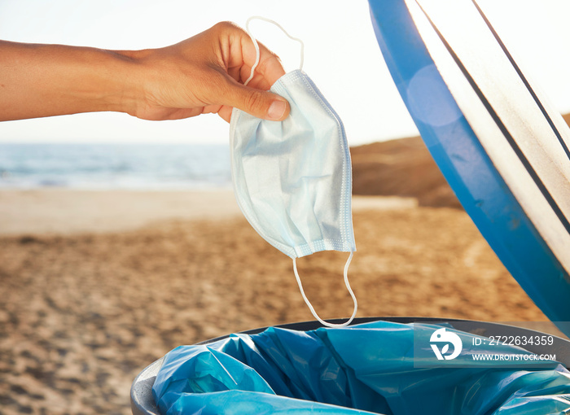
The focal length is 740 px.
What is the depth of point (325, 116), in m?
0.61
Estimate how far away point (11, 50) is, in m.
0.64
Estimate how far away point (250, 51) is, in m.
0.65
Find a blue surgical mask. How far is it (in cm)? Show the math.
Position in the image: (295, 176)
Opposite edges: (249, 19), (327, 325)
Span in pixels = sqrt((327 - 249)^2 + (325 - 19)^2) = 316 px
Physical span ≈ 27.0 cm
Distance from the camera = focal length * physical span / span in pixels = 740 * 27.0 / 316 = 63.2 cm
